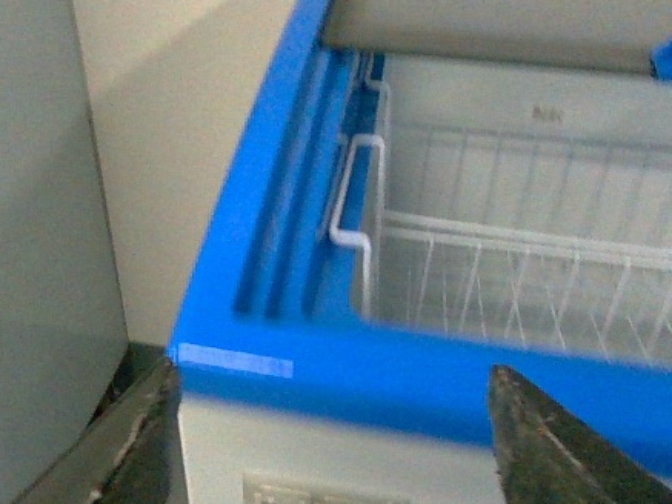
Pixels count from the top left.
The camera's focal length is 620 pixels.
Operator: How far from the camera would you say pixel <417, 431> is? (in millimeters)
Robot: 223 millimeters
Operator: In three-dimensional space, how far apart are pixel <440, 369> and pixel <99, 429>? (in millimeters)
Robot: 162 millimeters
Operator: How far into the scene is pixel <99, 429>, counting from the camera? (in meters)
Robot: 0.077 meters
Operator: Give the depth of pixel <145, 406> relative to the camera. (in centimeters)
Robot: 8.2 centimeters
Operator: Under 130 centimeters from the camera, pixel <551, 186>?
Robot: yep
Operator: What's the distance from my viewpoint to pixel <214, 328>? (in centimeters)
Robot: 23.1 centimeters
